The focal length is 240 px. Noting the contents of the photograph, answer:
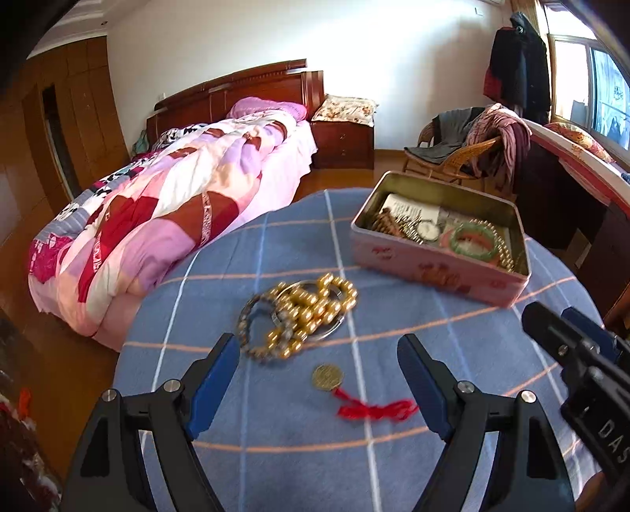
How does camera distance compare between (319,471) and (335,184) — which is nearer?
(319,471)

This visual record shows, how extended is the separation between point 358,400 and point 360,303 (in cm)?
9.6

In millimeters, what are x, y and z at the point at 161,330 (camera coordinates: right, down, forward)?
(-163, 61, 210)

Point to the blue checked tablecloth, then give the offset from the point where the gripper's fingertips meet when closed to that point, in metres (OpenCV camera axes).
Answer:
[276,453], offset (-0.029, 0.095, 0.005)

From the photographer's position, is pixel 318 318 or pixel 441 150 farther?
pixel 441 150

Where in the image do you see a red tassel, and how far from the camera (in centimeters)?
(367,412), 15.4 centimeters

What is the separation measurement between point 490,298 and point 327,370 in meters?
0.177

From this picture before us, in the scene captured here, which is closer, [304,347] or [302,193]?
[304,347]

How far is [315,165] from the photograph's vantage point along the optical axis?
6.651 ft

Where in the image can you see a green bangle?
(473, 239)

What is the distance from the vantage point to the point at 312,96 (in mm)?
1699

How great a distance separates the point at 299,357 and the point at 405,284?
13.1 cm

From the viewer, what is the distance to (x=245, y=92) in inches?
67.72

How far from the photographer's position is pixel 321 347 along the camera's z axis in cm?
20.0

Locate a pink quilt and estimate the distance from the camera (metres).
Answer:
[158, 221], 0.478 metres

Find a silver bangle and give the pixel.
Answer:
(301, 317)

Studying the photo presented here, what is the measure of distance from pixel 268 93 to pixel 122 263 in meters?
2.038

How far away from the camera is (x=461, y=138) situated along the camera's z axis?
1.027 metres

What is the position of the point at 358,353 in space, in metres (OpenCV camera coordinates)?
(0.034, 0.067, 0.192)

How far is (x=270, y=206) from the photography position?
101.1cm

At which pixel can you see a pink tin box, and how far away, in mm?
[433, 268], 219 mm

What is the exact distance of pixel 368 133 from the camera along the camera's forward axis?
175.1 cm

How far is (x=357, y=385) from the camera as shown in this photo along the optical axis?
171 millimetres
